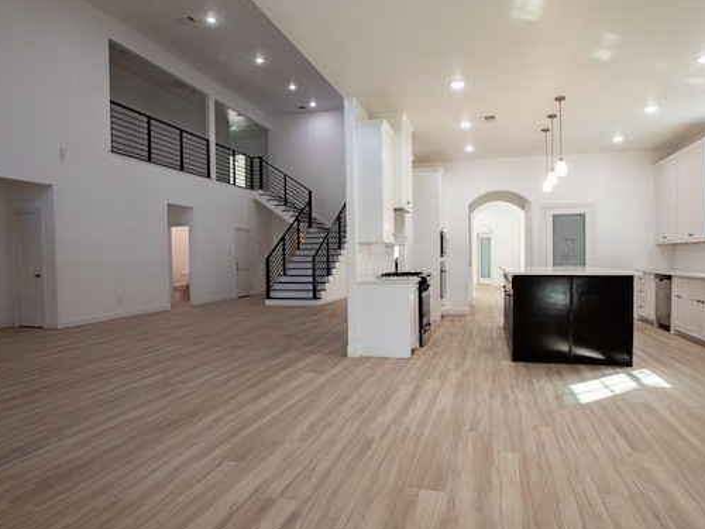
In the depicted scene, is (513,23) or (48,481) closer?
(48,481)

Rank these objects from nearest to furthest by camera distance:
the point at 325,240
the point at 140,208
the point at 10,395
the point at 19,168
1. the point at 10,395
2. the point at 19,168
3. the point at 140,208
4. the point at 325,240

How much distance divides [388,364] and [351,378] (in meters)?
0.67

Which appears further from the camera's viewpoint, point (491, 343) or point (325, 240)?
point (325, 240)

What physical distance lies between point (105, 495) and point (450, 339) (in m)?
4.79

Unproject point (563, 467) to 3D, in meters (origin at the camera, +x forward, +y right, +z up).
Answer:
(2.35, 1.17, -1.13)

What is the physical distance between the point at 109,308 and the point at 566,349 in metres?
7.82

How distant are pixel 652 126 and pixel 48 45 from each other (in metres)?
9.68

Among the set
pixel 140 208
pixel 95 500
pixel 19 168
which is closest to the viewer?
pixel 95 500

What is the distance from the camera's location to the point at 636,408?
10.7 ft

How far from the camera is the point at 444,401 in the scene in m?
3.54

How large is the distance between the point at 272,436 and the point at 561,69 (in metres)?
4.44

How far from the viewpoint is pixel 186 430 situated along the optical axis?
119 inches

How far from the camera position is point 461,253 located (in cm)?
900

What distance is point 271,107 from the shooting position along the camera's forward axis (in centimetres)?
1384

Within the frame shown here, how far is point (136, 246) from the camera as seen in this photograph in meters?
8.97

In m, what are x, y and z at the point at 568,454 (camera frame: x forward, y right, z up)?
(2.50, 1.28, -1.13)

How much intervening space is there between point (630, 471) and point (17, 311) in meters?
9.13

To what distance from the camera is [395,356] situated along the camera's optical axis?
5102mm

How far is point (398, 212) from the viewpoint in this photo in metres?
6.73

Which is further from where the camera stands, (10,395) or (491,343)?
(491,343)

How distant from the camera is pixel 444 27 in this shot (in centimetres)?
368

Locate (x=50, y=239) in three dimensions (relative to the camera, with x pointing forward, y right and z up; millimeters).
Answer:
(7465, -4953, 413)
